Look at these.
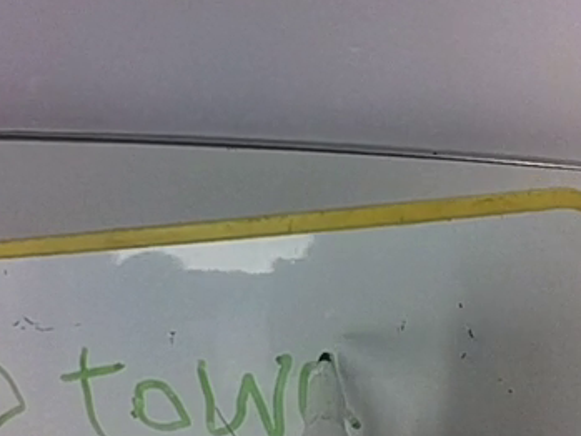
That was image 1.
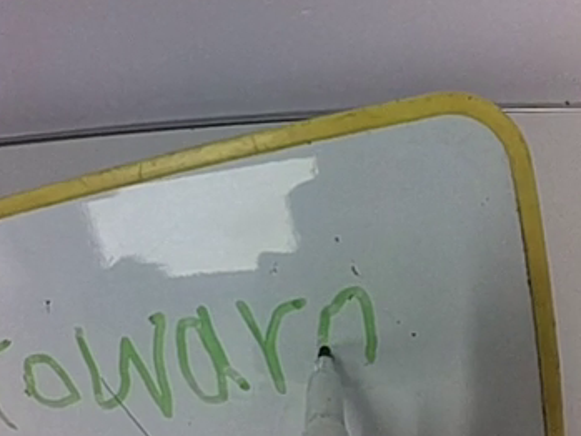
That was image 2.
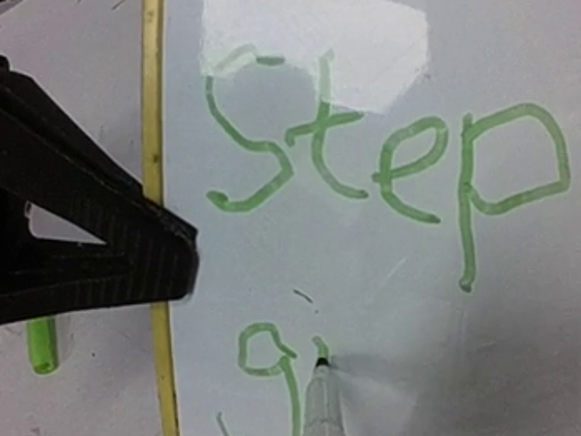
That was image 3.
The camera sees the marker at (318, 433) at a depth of 11 cm.
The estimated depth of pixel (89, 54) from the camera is 48 cm.
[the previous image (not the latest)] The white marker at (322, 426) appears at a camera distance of 11 cm.
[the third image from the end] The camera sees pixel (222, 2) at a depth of 54 cm.
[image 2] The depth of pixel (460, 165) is 13 cm.
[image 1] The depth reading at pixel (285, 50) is 55 cm.
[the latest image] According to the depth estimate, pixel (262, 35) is 12 cm from the camera.
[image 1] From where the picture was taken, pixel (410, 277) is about 15 cm away.
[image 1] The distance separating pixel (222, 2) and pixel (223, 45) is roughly 5 cm.
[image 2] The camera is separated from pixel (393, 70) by 51 cm.
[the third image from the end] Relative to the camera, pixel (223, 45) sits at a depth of 57 cm.
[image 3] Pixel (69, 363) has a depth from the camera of 28 cm.
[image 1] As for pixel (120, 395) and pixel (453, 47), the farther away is pixel (453, 47).
